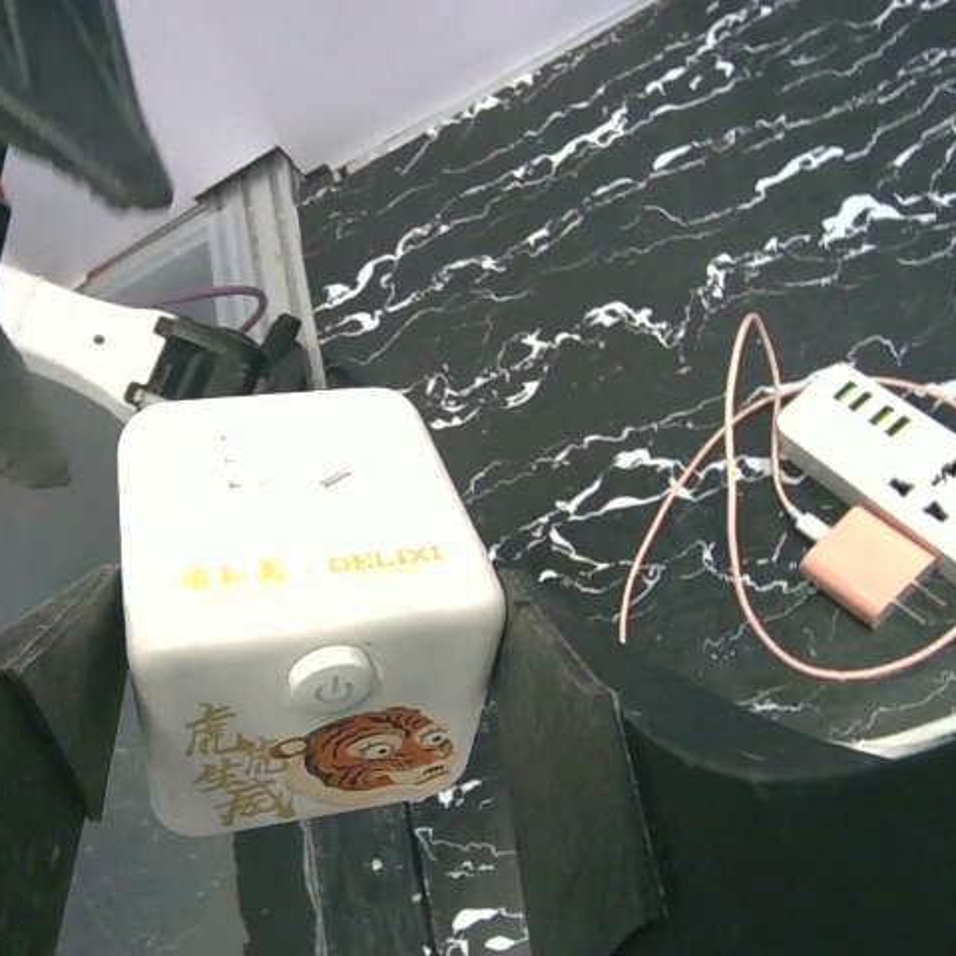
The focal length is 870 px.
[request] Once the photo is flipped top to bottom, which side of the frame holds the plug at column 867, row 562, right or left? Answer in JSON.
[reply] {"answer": "right"}
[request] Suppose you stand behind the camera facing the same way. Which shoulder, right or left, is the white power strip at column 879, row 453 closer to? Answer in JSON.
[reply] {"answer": "right"}
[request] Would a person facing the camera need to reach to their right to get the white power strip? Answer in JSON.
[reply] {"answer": "no"}
